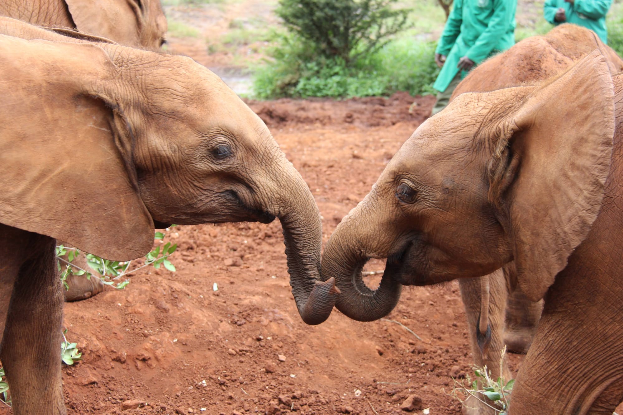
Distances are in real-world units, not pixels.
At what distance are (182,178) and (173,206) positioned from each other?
0.45ft

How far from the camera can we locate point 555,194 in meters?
2.33

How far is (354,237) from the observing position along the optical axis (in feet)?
9.93

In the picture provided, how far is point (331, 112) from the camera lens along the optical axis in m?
10.5

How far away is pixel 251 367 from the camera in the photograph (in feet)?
13.3

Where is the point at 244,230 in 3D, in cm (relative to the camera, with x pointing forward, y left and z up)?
(593, 61, -21)

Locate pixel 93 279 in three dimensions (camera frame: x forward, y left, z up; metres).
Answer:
(4.34, 1.44, -0.47)

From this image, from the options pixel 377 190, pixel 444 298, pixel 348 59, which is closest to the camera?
pixel 377 190

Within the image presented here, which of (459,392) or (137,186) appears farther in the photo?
(459,392)

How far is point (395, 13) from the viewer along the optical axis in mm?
12453

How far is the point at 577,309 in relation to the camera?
2393 millimetres

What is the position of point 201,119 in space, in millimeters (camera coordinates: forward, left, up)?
(2652, 446, 356)

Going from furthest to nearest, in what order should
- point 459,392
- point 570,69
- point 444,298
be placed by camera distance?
1. point 444,298
2. point 459,392
3. point 570,69

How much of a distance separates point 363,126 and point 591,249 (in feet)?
24.8

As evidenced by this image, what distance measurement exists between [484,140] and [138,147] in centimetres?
140

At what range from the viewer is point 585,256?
233 centimetres

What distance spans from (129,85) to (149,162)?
0.32 metres

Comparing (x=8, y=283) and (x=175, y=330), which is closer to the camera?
(x=8, y=283)

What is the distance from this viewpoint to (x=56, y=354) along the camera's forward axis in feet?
10.2

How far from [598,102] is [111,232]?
1.85 metres

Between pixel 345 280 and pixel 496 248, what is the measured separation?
744 millimetres

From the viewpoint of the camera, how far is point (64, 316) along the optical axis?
4121 mm
